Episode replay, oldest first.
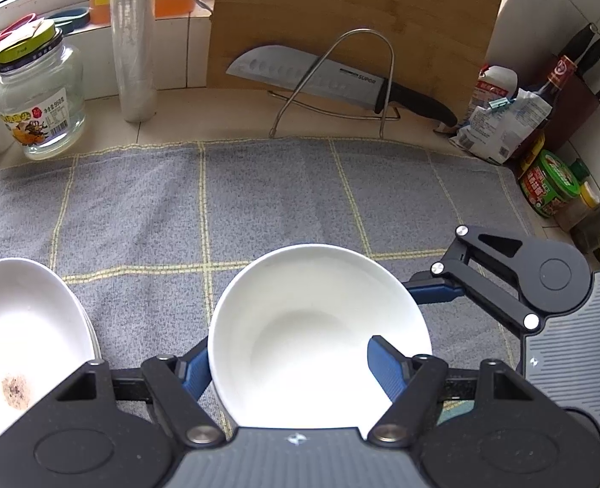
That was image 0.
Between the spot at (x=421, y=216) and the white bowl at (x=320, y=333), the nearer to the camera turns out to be the white bowl at (x=320, y=333).
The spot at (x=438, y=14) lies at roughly 11.1 inches from the camera.
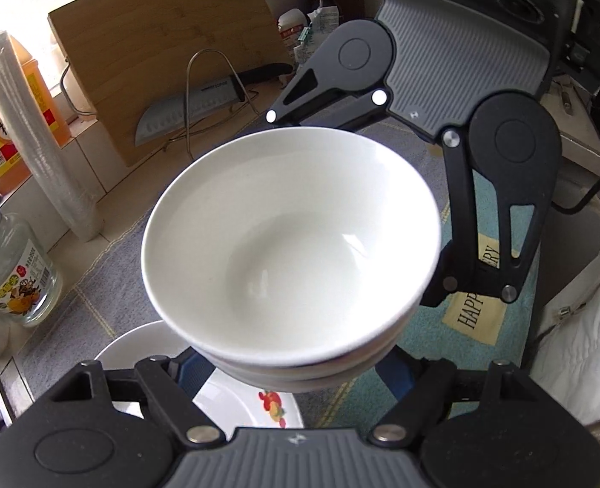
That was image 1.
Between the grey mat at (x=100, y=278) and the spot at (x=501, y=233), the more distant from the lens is the grey mat at (x=100, y=278).
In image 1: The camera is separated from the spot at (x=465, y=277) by 4.8 inches.
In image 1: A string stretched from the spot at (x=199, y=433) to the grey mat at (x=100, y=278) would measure 12.6 inches.
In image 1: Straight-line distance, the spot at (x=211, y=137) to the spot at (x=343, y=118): 14.7 inches.
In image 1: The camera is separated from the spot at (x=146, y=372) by 3.3 inches.
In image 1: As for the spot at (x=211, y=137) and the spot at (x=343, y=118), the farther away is the spot at (x=211, y=137).
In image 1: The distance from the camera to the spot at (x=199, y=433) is 2.2 inches.
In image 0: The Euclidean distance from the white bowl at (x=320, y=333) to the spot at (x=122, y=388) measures 4.2 inches.
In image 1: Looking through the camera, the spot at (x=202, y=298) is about 4.8 inches away.
